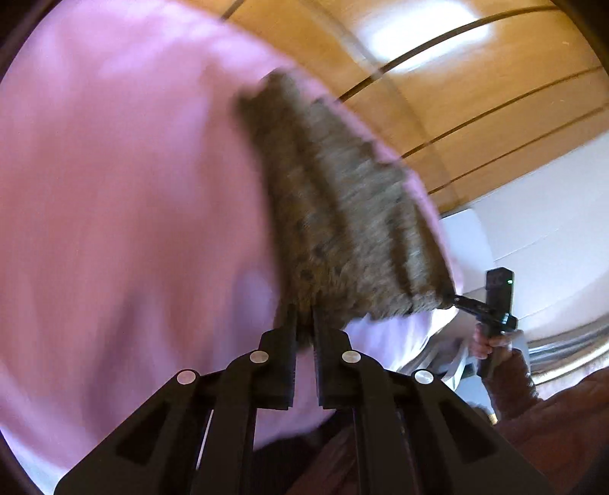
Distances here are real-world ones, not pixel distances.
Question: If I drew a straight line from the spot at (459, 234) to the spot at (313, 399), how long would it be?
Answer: 136.5 cm.

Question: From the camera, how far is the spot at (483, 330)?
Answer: 32.1 cm.

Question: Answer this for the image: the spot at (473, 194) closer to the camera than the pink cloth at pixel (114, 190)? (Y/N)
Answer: N.

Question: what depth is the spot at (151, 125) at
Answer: 12.0 cm.

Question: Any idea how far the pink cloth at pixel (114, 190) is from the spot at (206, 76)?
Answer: 17.7 cm.

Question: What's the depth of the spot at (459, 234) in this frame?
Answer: 115.0 cm.

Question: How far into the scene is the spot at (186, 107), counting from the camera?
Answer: 14.9 cm.

